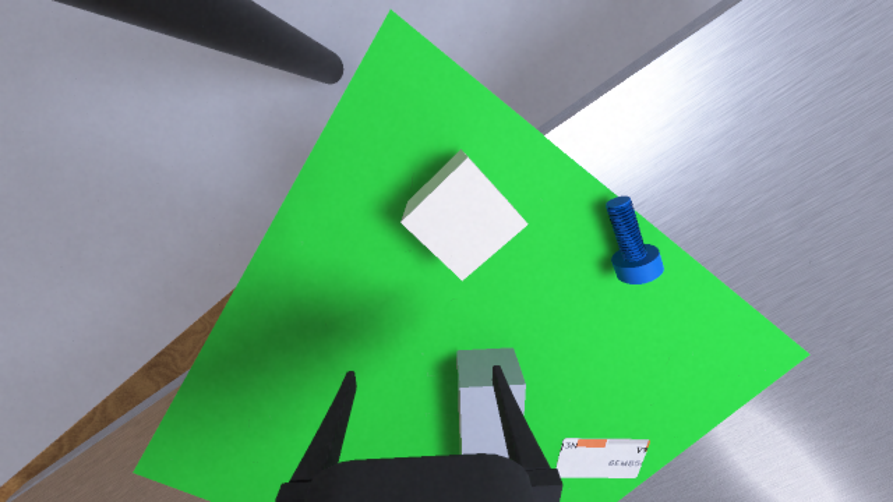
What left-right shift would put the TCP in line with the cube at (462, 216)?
right by 22 millimetres

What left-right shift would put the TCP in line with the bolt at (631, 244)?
right by 139 millimetres

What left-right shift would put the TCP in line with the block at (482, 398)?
right by 39 millimetres

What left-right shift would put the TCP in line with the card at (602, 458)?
right by 168 millimetres

